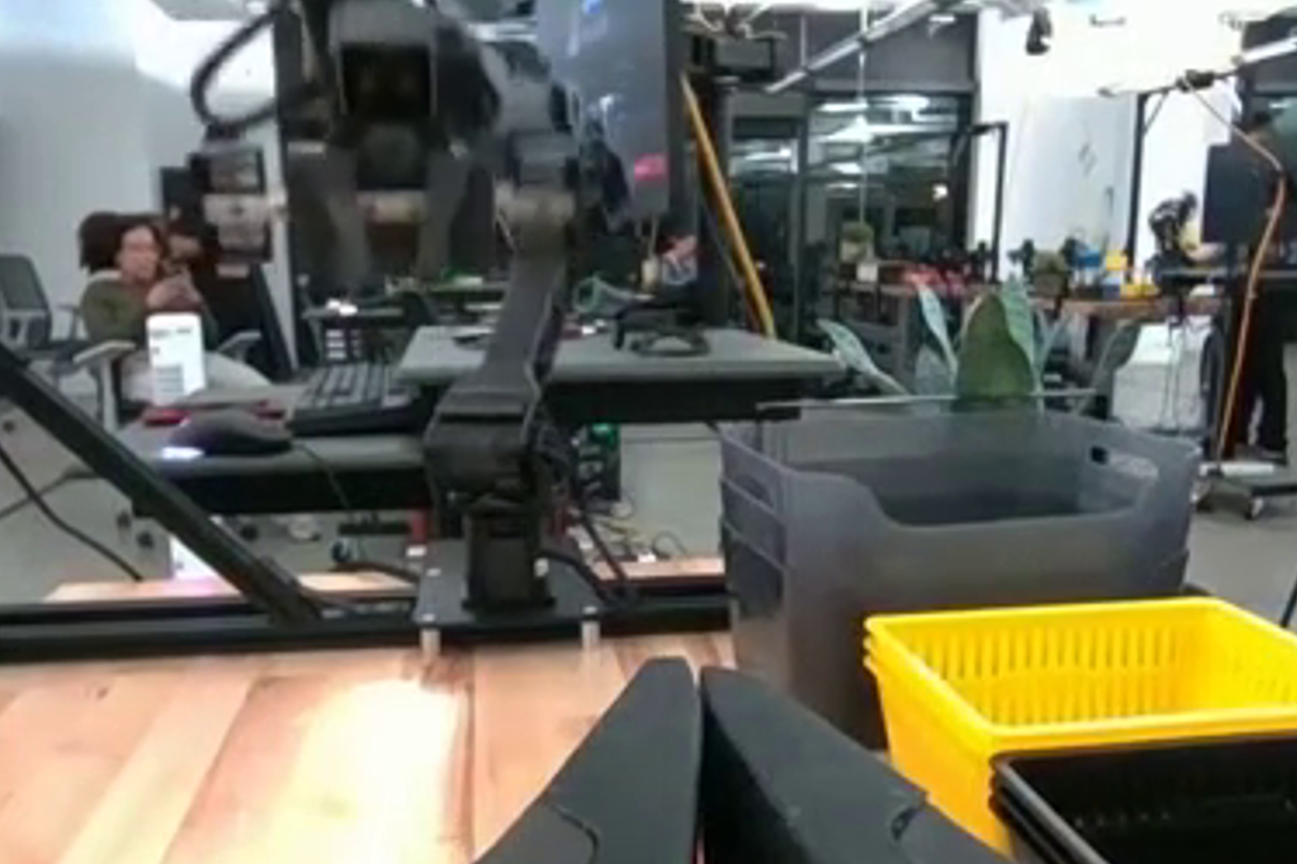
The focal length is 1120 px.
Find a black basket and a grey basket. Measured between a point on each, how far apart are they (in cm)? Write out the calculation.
Black basket: pixel (1187, 831), depth ≈ 35.1 cm
Grey basket: pixel (827, 518), depth ≈ 54.4 cm
Difference in the image plane ≈ 12.3 cm
Depth difference = 54.4 − 35.1 = 19.3 cm
Straight-line distance = √(difference in the image plane² + depth difference²) = √(12.3² + 19.3²) = 22.9 cm
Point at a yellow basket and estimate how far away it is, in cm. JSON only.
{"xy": [1156, 671], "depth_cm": 48.5}
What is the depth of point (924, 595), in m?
0.545
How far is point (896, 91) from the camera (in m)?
4.999
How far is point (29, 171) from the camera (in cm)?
483.5
